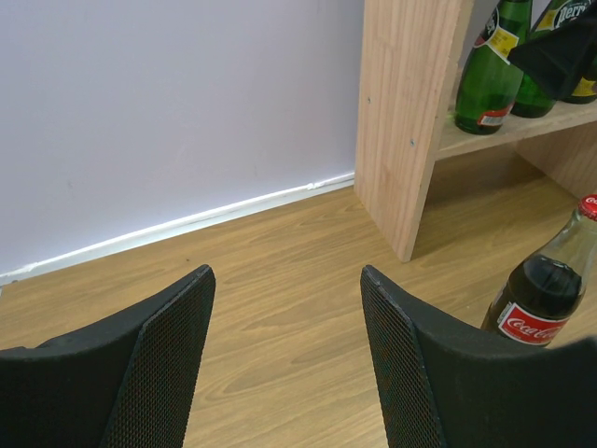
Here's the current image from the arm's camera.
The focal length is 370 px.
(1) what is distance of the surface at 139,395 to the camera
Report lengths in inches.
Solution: Approximately 3.2 in
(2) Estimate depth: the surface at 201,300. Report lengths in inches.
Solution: Approximately 5.1 in
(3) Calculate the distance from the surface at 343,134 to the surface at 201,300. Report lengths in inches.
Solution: Approximately 24.7 in
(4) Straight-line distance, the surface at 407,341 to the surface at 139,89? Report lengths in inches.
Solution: Approximately 22.2 in
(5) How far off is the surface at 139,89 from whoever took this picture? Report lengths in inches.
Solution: Approximately 20.9 in
